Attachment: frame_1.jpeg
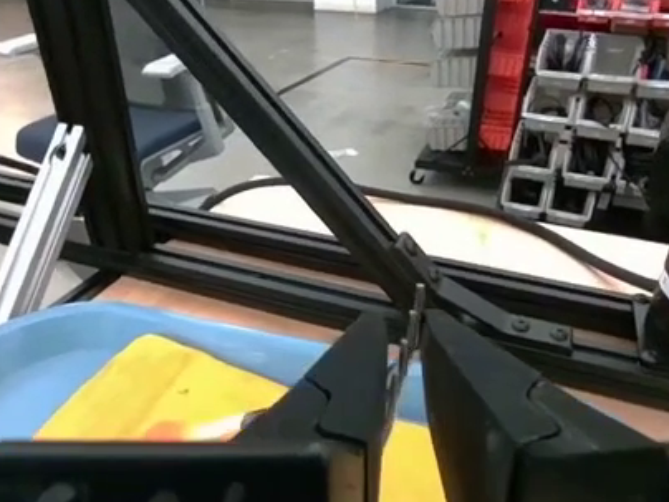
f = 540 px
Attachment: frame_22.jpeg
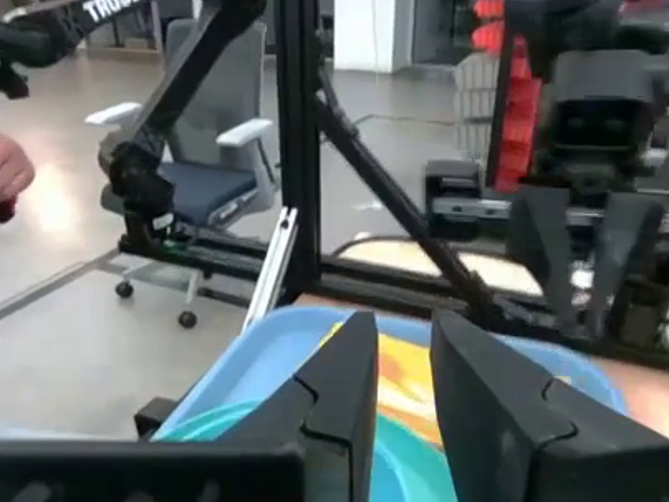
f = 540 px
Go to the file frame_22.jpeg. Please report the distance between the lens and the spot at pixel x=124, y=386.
173 cm, roughly.
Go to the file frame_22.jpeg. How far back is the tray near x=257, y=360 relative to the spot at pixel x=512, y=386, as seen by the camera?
by 46 cm
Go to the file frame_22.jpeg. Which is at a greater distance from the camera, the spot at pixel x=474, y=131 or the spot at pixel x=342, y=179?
The spot at pixel x=342, y=179.
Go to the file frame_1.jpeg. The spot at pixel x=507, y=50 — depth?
Depth: 204 cm.
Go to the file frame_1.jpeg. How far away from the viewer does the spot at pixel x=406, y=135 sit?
About 288 cm from the camera.
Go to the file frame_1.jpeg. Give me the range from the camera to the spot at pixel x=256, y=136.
The spot at pixel x=256, y=136 sits about 28 cm away.
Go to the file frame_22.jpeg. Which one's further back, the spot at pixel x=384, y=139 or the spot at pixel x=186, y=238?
The spot at pixel x=384, y=139 is farther.
